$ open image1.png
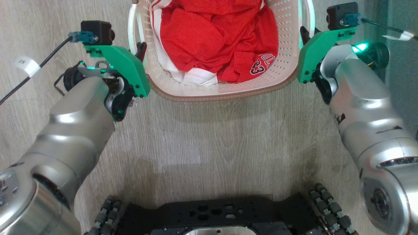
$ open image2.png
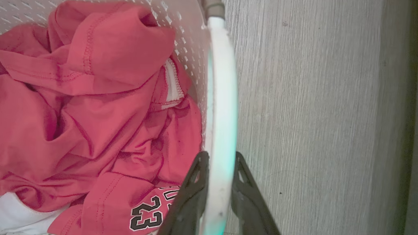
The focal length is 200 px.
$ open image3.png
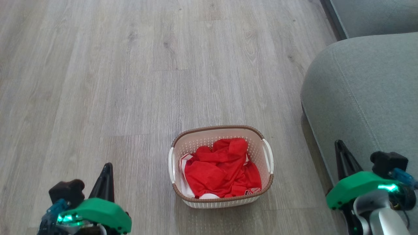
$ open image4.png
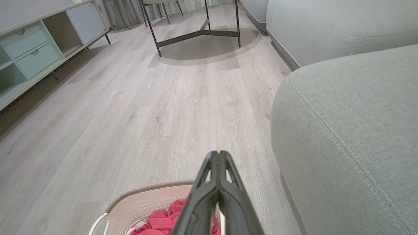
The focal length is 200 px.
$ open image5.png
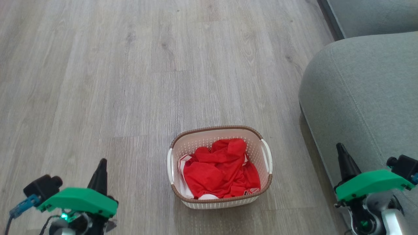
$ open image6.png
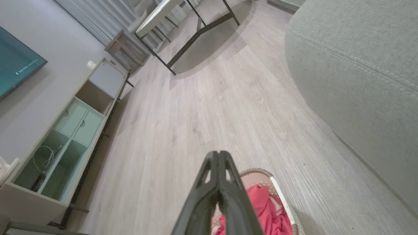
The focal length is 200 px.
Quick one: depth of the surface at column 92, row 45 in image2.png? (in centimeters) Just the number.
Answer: 15.5
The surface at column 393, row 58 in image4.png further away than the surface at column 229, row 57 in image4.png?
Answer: no
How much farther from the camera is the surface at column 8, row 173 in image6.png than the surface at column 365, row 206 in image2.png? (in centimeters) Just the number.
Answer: 108.7
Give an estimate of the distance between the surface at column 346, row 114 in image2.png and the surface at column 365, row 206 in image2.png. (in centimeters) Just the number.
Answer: 11.8
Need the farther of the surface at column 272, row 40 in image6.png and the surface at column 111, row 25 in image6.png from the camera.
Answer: surface at column 111, row 25 in image6.png
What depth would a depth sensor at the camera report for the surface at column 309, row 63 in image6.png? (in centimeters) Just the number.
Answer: 36.4
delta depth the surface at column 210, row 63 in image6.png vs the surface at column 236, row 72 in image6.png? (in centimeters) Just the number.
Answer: 36.5
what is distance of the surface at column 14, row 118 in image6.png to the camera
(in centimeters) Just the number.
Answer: 192.2
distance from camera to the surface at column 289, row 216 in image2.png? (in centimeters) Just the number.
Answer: 24.5
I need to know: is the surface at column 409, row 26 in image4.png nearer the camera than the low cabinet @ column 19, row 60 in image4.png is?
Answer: yes
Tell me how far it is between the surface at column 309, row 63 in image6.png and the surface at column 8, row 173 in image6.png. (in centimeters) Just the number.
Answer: 184.5
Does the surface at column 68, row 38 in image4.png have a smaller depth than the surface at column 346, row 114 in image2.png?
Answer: no
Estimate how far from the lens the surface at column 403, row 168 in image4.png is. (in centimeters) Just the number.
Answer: 22.6
